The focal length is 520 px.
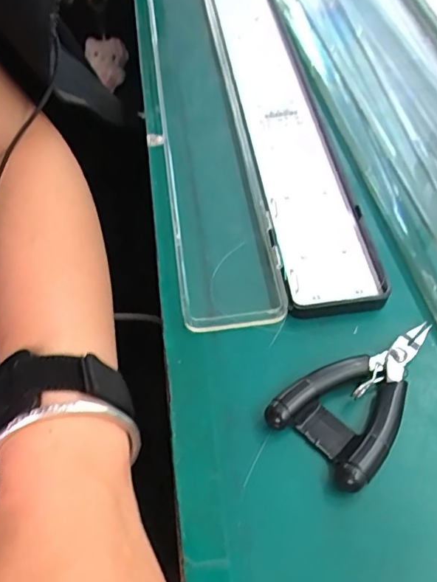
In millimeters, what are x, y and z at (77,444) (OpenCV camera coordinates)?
(-58, 63, 209)

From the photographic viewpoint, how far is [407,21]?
1.348 feet

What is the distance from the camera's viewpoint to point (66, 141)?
34.5cm

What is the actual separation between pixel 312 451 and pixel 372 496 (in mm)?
32

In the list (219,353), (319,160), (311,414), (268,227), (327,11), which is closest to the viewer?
(311,414)

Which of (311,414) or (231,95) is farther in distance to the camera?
(231,95)

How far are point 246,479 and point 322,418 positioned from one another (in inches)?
1.82

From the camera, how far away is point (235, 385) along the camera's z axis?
255mm

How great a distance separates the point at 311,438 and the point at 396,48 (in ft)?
0.97

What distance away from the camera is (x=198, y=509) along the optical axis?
218 mm

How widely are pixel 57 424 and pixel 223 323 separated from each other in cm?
10.0

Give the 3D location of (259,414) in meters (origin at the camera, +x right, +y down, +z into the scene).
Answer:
(0.020, 0.059, 0.242)

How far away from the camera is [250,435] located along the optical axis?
239 mm

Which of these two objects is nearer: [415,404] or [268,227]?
[415,404]

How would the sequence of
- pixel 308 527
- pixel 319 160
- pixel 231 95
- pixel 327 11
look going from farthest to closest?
pixel 327 11
pixel 231 95
pixel 319 160
pixel 308 527

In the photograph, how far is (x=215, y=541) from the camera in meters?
0.21

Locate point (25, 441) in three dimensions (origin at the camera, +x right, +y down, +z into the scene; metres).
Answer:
(-0.080, 0.063, 0.212)

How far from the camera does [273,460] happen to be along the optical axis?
232 mm

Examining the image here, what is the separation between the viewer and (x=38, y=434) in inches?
8.34

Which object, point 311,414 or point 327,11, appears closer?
point 311,414

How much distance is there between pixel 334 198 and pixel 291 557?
0.21m

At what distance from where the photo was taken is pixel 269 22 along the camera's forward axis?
0.46 m

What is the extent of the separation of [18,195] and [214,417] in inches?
6.15
